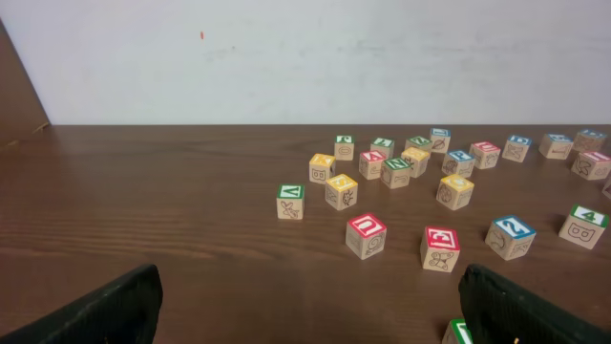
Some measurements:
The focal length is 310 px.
Point to the white wall. column 305, row 57
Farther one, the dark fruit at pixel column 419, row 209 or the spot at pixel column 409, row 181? not found
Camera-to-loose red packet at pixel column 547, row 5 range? not visible
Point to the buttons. not found
